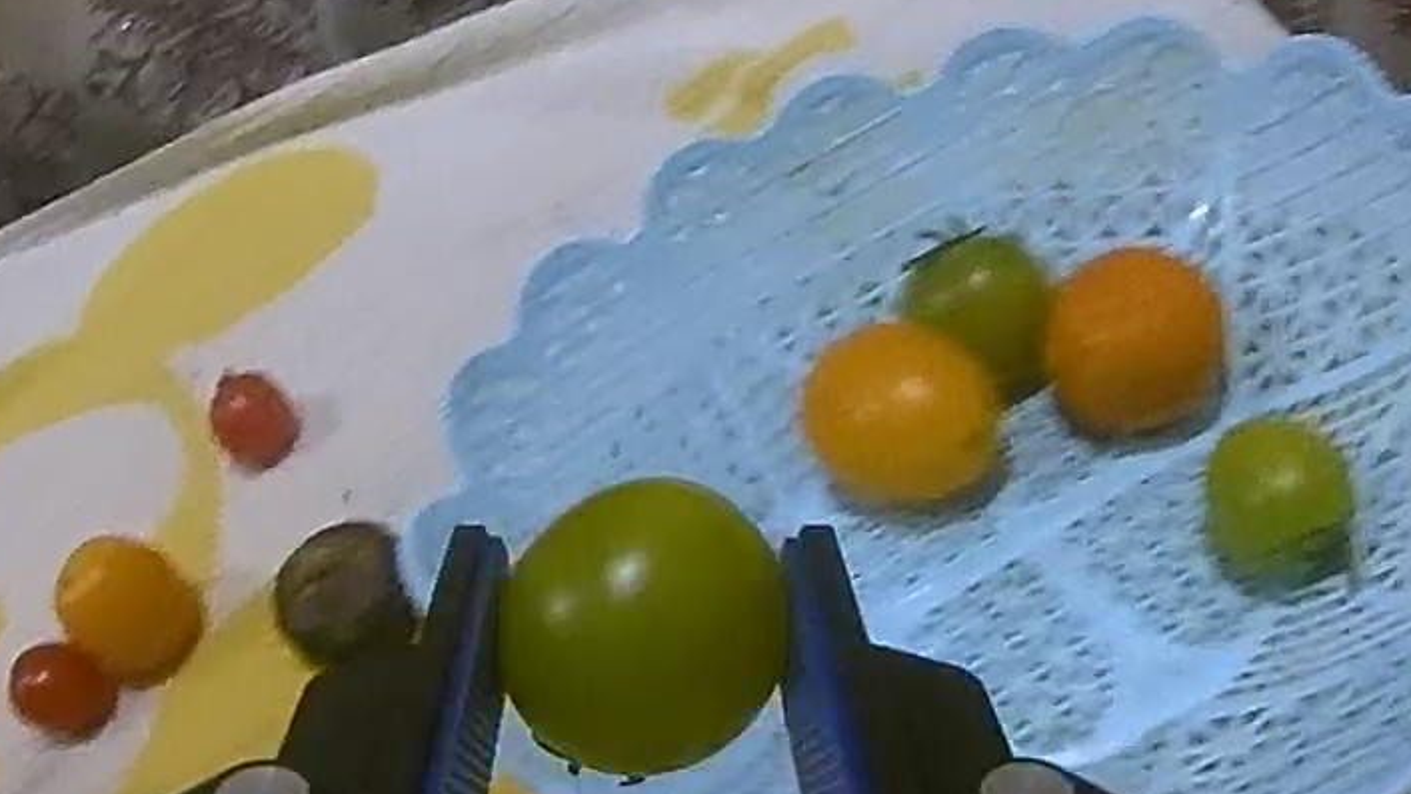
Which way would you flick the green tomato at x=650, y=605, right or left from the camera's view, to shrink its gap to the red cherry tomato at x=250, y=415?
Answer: left
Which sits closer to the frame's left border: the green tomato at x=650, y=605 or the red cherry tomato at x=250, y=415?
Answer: the red cherry tomato
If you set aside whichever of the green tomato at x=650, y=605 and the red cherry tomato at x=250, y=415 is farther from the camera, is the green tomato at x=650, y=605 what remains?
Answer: yes
